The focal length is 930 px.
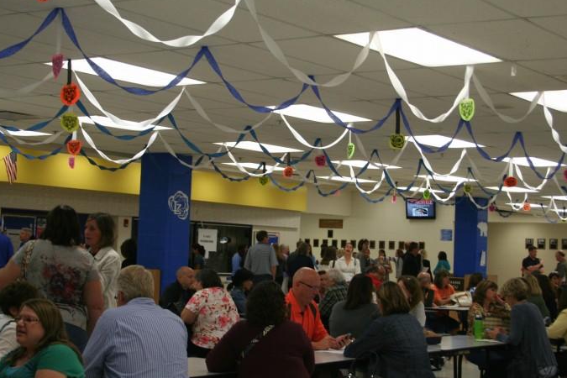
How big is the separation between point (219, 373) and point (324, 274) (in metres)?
4.57

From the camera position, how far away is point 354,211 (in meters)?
28.5

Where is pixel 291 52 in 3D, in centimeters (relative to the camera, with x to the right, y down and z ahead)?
(6, -113, 773)

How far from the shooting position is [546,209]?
28.4 m

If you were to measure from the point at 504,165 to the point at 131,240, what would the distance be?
338 inches

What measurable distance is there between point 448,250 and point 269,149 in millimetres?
13860

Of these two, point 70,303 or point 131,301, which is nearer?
point 131,301

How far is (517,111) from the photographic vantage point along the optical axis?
10.2 metres

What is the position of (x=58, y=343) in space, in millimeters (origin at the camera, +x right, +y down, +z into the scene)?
(-927, 639, 3879)

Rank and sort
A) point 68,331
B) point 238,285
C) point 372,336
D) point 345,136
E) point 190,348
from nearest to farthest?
point 68,331 < point 372,336 < point 190,348 < point 238,285 < point 345,136

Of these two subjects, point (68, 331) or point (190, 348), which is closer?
point (68, 331)

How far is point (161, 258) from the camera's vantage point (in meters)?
16.1

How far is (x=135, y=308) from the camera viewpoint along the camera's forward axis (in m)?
4.35

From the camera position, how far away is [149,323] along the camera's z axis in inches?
170

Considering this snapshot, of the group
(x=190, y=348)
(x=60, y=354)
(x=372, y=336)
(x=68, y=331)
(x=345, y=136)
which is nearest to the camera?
(x=60, y=354)

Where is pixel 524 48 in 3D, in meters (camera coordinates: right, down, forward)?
(1.87, -1.09, 7.19)

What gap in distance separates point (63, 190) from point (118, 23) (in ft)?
40.3

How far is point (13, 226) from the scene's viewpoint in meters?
18.0

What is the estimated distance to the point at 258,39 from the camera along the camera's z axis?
7318 millimetres

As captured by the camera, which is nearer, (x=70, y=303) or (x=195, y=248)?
(x=70, y=303)

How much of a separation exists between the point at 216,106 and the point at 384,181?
38.8 ft

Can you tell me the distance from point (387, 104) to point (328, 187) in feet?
50.8

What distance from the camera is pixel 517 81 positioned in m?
8.54
